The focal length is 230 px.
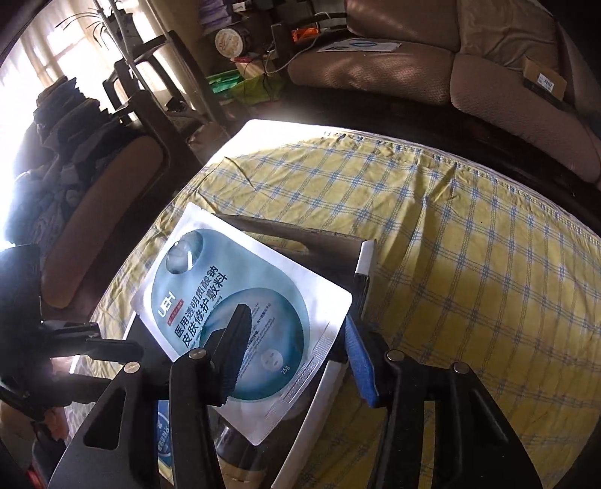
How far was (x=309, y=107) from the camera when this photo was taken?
2.813 feet

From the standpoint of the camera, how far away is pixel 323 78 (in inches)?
26.02

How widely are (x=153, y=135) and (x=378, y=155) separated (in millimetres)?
763

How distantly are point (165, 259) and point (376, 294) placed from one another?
184mm

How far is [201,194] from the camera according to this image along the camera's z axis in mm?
328

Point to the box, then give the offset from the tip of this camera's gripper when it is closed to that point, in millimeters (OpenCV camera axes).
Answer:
[361,260], offset (40, -30, 10)

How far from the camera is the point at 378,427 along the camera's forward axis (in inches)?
5.17

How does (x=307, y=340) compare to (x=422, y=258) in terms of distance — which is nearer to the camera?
(x=307, y=340)

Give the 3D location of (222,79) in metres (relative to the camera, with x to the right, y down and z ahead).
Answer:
(-0.465, -1.086, 1.124)

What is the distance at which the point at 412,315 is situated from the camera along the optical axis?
0.17m

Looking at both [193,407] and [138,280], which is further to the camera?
[138,280]

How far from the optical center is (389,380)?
67 millimetres

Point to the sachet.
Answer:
[240, 301]

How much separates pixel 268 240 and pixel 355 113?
0.81m

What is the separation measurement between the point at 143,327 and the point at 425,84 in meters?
0.83

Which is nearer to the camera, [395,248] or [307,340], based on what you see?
[307,340]

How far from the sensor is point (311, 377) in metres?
0.11

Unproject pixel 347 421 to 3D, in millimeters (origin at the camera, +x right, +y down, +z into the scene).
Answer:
(40, 131, 139)

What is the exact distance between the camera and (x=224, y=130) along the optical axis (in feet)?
3.29
